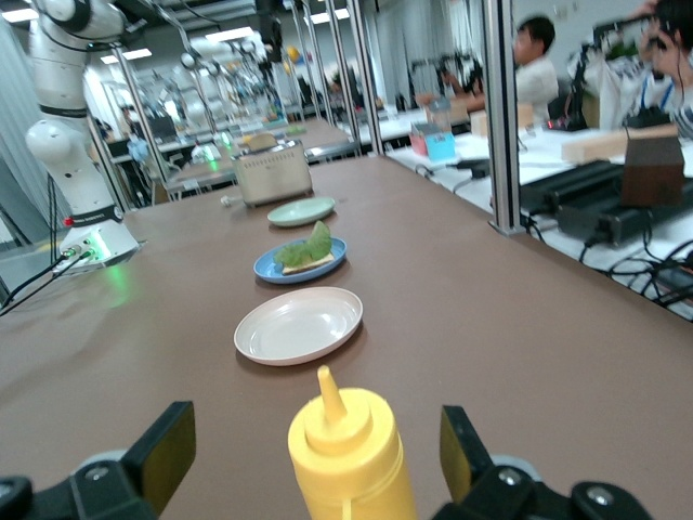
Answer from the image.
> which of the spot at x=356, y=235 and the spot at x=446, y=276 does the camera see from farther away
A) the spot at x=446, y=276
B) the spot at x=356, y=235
B)
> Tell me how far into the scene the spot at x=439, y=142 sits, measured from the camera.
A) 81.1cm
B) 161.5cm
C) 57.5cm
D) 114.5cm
B)
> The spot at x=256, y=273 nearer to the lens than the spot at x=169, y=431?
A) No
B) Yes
A)
